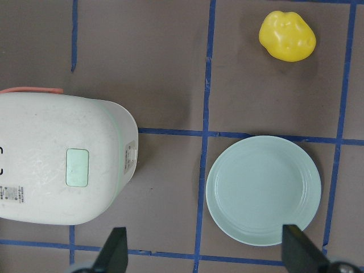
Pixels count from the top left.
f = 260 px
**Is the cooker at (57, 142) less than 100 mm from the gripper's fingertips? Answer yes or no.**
No

